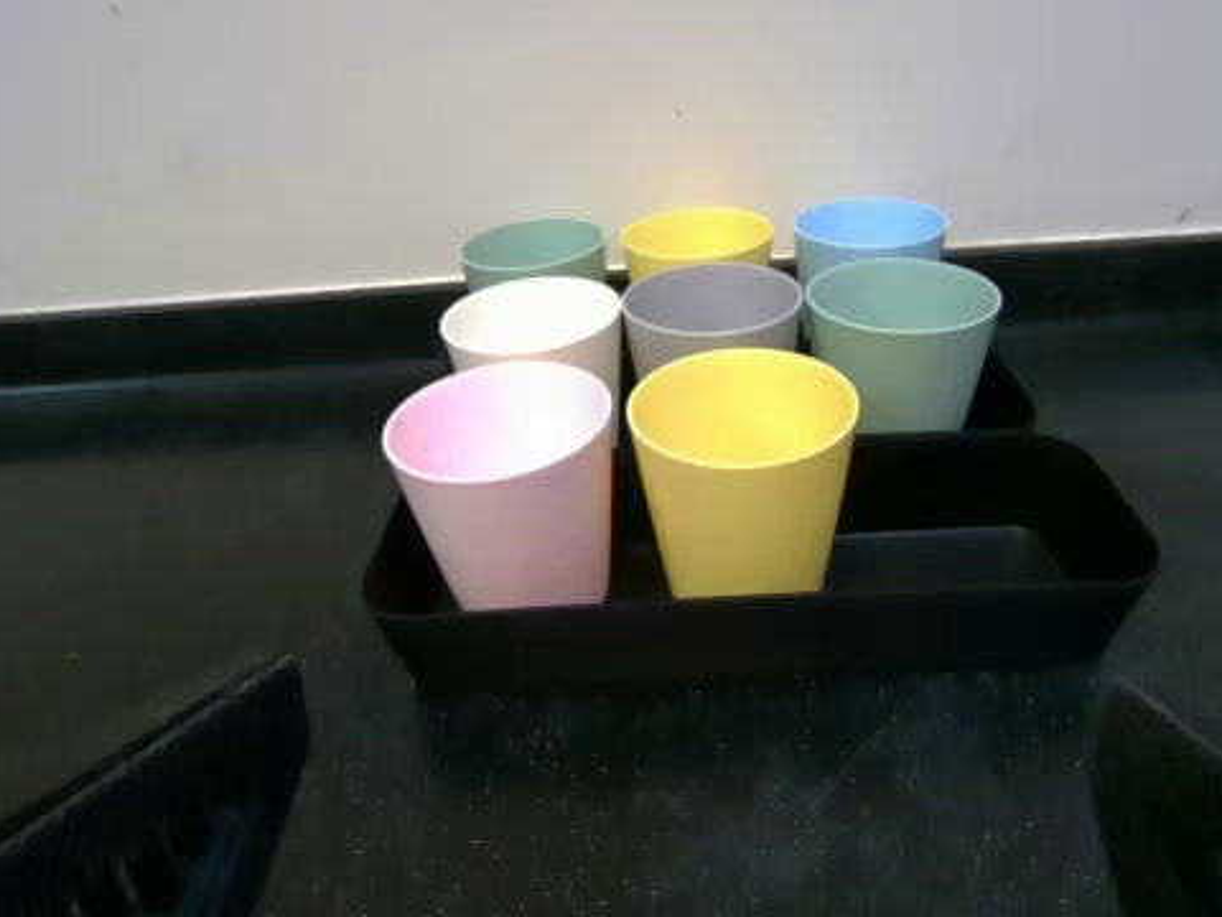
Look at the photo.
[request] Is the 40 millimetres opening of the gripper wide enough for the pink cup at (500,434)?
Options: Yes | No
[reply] No
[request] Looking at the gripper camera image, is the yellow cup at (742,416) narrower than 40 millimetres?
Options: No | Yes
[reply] No
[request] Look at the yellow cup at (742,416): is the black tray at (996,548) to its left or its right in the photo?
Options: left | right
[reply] right
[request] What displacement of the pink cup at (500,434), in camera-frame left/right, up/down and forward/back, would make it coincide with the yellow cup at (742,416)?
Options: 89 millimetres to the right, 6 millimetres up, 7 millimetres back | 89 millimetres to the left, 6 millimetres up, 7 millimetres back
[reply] 89 millimetres to the right, 6 millimetres up, 7 millimetres back
